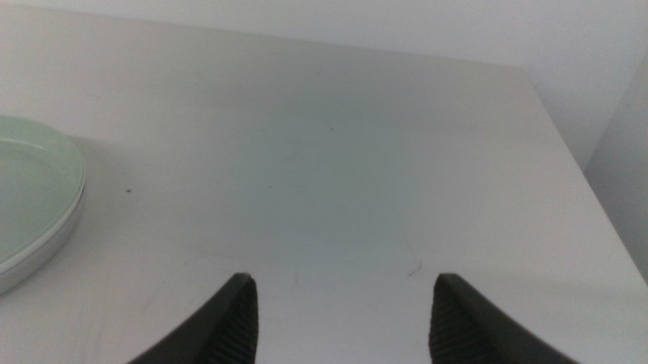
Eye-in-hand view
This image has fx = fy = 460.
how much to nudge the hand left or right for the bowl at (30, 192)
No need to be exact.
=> Left by 21 cm.
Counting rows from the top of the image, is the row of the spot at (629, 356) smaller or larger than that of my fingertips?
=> Larger.
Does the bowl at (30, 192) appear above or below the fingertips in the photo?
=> Above.
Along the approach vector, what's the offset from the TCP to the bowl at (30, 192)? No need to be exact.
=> Approx. 19 cm.
